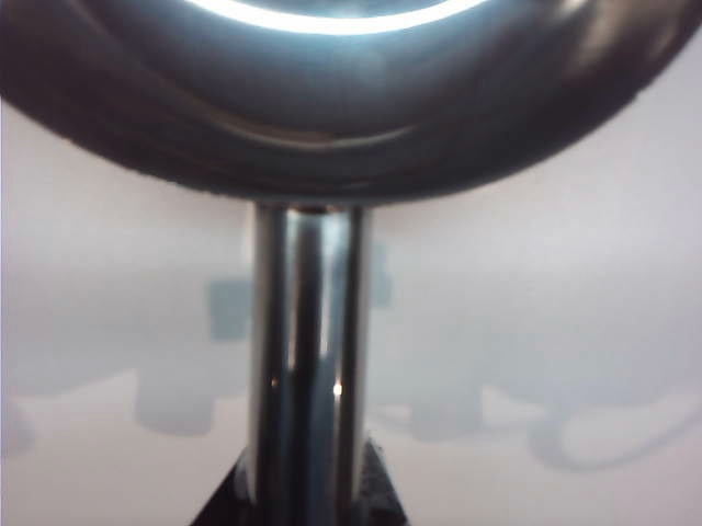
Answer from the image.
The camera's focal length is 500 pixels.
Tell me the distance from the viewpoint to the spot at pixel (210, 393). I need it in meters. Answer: 0.147 m
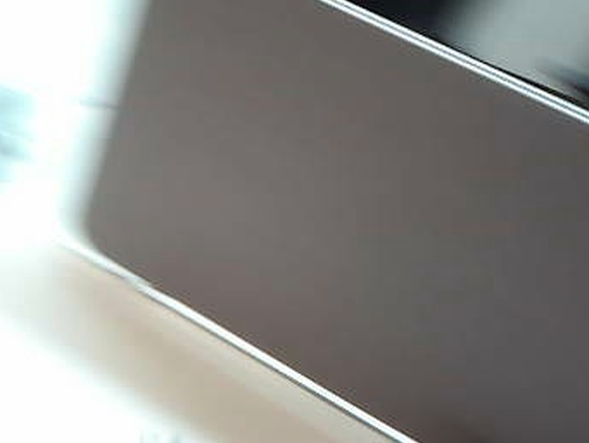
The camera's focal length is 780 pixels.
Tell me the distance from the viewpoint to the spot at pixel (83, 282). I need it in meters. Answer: 0.730 m
